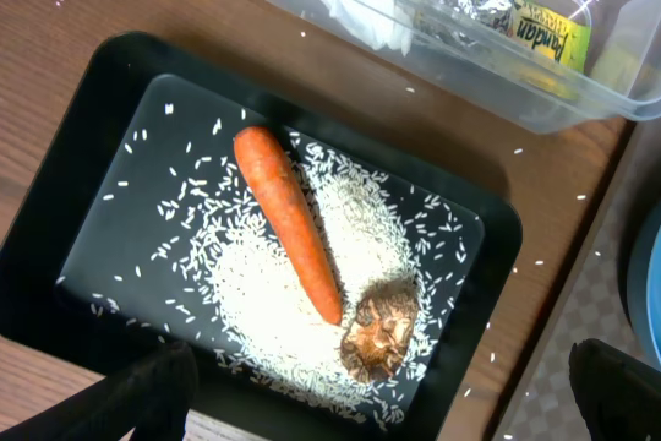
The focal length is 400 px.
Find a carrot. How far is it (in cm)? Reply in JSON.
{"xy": [261, 157], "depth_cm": 24.0}
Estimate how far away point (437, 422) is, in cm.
25.1
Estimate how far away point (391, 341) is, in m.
0.26
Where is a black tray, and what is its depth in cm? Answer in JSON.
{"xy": [34, 317], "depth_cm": 24.3}
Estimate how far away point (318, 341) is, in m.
0.27
